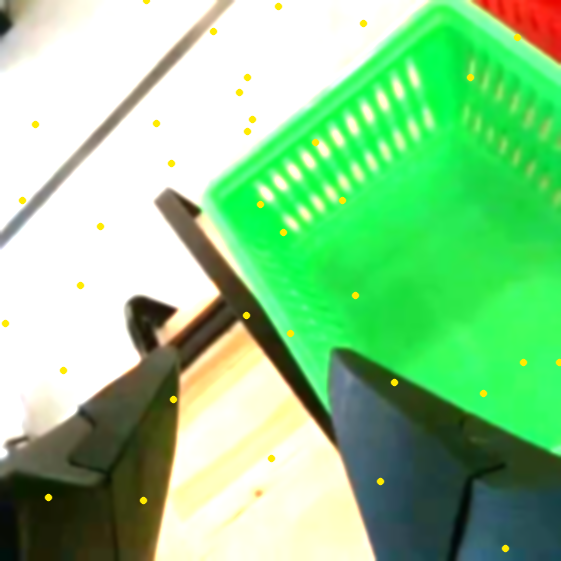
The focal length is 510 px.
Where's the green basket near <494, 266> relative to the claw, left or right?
right
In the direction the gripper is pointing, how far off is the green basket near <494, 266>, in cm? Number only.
8.7
